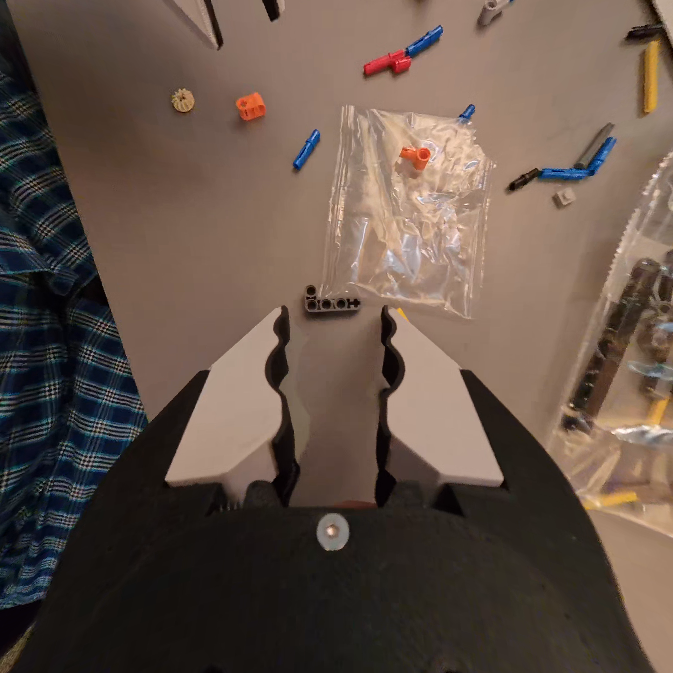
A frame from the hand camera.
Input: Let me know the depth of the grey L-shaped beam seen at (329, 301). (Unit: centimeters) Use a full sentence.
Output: Measured from the camera, the grey L-shaped beam seen at (329, 301) is 15.5 cm away.
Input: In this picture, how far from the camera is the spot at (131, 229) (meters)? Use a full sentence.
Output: The spot at (131, 229) lies at roughly 0.167 m from the camera.
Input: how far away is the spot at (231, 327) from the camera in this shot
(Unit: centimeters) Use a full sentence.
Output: The range from the camera to the spot at (231, 327) is 16.2 cm.
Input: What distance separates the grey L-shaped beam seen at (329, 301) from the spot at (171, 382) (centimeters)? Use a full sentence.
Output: The direct distance between the grey L-shaped beam seen at (329, 301) and the spot at (171, 382) works out to 10.1 cm.
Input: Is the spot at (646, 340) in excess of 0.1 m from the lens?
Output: yes
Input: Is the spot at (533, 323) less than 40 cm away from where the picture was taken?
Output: yes
